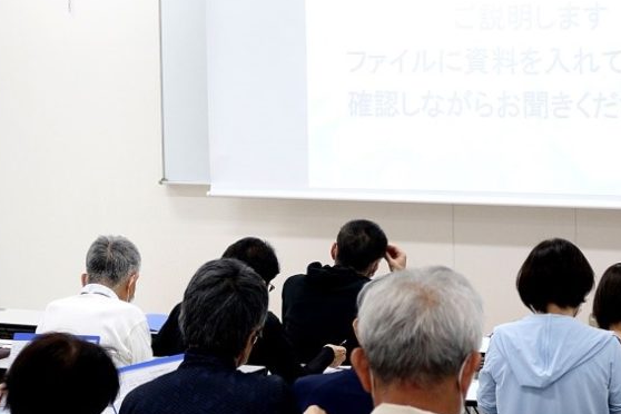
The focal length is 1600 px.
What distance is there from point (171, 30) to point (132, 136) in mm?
694

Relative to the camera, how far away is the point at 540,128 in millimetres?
8317

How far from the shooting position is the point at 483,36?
8389 millimetres

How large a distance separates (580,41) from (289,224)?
2038 mm

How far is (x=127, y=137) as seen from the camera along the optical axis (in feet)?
31.2

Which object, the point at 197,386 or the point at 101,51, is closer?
the point at 197,386

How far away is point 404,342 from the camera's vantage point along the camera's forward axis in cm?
222

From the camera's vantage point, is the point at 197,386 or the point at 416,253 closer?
the point at 197,386

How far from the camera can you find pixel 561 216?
846 centimetres

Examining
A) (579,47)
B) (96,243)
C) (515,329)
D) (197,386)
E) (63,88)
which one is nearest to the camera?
(197,386)

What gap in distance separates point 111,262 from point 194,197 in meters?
3.68

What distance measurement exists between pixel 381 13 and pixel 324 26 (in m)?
0.34

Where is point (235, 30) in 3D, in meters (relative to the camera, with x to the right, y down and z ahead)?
(-0.42, -0.99, 8.95)

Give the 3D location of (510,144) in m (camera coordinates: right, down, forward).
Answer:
(1.05, -0.33, 8.40)

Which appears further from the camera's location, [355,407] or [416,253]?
[416,253]

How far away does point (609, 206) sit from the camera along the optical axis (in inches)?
322

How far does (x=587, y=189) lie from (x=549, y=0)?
994mm

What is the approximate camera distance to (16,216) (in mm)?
9888

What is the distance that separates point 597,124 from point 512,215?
72 cm

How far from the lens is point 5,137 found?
984 cm

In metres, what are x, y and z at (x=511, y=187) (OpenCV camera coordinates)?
(1.06, -0.10, 8.43)

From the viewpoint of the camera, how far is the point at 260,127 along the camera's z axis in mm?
8967

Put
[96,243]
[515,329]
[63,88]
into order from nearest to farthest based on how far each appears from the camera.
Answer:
[515,329] < [96,243] < [63,88]
